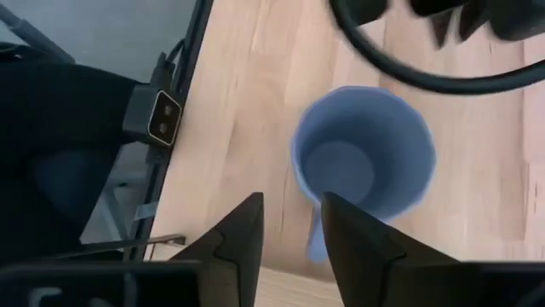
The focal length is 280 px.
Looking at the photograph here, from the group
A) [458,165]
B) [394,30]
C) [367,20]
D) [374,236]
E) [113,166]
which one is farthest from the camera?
[113,166]

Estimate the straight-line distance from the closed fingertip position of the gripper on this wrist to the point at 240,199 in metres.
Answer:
0.165

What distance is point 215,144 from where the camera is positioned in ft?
0.925

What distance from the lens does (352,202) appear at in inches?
10.14

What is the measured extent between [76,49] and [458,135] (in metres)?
1.636

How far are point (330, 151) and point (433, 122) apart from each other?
10.7cm

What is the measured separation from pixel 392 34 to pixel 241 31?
0.547 ft

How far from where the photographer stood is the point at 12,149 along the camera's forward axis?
21.43 inches

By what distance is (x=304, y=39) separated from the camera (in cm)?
30.3

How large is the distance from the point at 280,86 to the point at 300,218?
0.450 ft

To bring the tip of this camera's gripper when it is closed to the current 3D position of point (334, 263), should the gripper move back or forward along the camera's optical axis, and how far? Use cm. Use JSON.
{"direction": "back", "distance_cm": 1.8}

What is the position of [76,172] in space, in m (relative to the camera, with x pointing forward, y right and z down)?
(0.609, -0.438, 0.037)

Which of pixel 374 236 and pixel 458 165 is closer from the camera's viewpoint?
pixel 374 236

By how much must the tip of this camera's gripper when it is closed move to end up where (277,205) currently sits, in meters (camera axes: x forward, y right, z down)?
(0.154, -0.006, 0.029)

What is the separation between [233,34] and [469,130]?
0.266m

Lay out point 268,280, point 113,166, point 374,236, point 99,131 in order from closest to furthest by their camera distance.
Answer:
point 374,236
point 268,280
point 99,131
point 113,166

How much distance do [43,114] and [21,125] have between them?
45 mm

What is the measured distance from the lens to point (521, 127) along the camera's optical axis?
26.4cm

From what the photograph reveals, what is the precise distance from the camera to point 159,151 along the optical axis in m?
0.280

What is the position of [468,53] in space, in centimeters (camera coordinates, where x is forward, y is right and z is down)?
(28.5, 20.5, -10.7)

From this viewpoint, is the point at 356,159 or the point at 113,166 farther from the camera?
the point at 113,166

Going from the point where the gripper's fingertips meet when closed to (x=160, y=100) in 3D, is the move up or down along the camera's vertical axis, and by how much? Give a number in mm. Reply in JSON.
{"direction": "up", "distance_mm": 69}

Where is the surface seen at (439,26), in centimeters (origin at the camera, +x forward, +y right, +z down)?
(21.6, 13.2, -10.3)

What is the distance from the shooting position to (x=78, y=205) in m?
0.618

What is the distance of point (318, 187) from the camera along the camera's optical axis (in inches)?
10.34

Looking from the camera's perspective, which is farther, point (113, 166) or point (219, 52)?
point (113, 166)

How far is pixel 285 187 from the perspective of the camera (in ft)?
0.875
